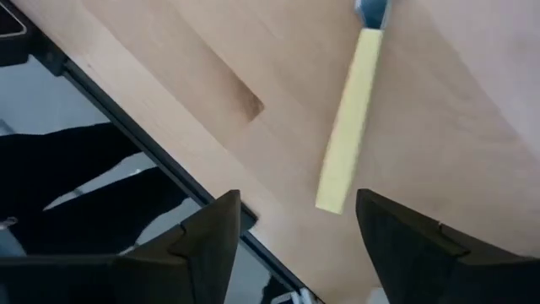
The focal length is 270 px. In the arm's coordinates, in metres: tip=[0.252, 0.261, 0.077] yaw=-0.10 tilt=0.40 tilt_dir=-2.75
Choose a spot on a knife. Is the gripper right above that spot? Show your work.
Knife: at (348, 139)
Where the gripper would land: (328, 127)
Error right in the image ≈ 0.012 m
Error up in the image ≈ -0.001 m
Image right, in the arm's axes = (cos(yaw), sin(yaw)) = (cos(-0.10), sin(-0.10)) = (0.995, -0.100)
Image up, in the arm's axes = (-sin(yaw), cos(yaw)) = (0.100, 0.995)
Move = error right * image right + error up * image up = 0.012 * (0.995, -0.100) + (-0.001) * (0.100, 0.995) = (0.012, -0.002) m
Goal = tip + move = (0.252, 0.261) + (0.012, -0.002) = (0.264, 0.259) m
Length of the move = sqrt(0.012^2 + (-0.002)^2) = 0.012 m
Lined up (within 0.02 m)? 0.012 < 0.02, so yes
